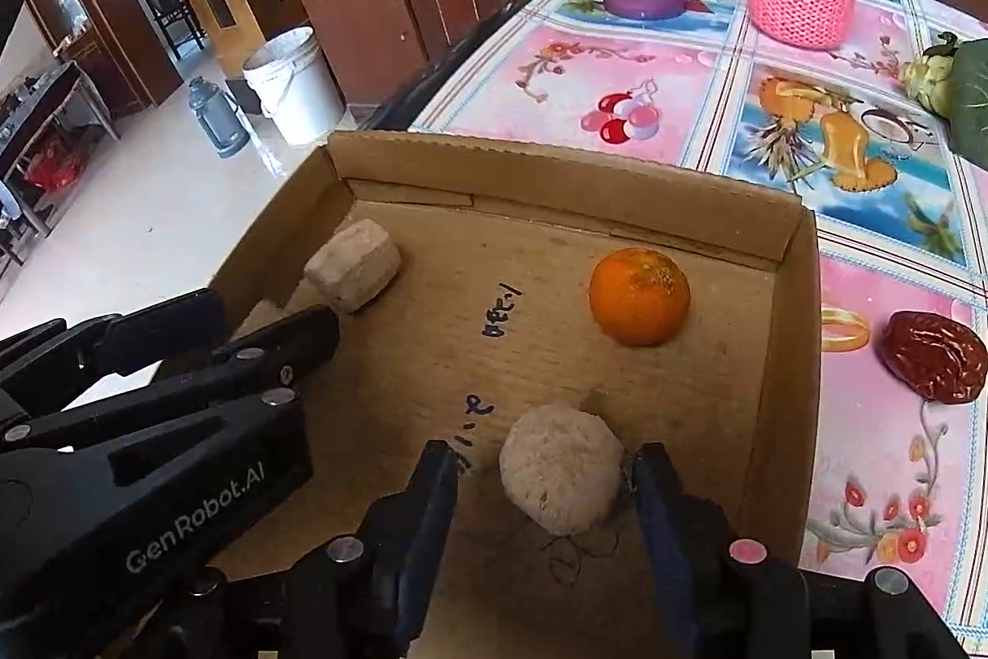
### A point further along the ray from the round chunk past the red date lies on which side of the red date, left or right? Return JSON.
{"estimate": "right"}

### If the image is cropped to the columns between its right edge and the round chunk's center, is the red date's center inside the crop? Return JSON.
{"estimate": "yes"}

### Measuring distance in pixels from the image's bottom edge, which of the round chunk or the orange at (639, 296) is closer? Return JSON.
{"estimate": "the round chunk"}

